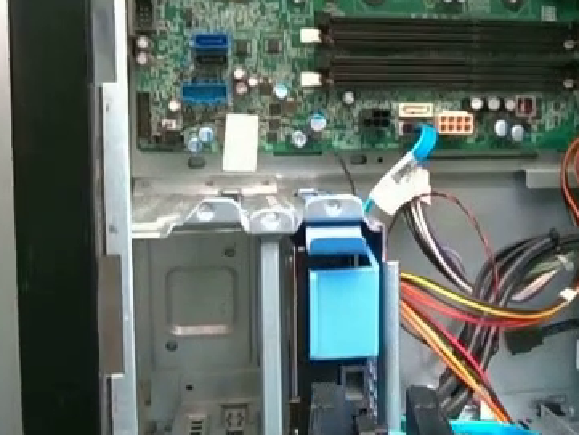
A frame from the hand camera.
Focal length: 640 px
Operator: Distance from camera: which is greater, the surface at (542,280) or the surface at (76,424)? Tell me briefly.
Robot: The surface at (542,280) is farther.
Operator: Distance from camera: which is greater, the surface at (550,291) or the surface at (332,257)? Tell me briefly.
Robot: The surface at (550,291) is farther.
Operator: Distance from camera: which is greater, the surface at (549,177) or the surface at (270,323)? Tell me briefly.
Robot: The surface at (549,177) is farther.
Operator: Camera-to-surface at (262,174) range? Tell me briefly.
Robot: The surface at (262,174) sits about 32.8 centimeters away.
Operator: Not the pixel distance, the real one: how far is the surface at (542,280) from the surface at (550,291)? Tell me briefly.
Robot: About 3.4 centimeters apart.
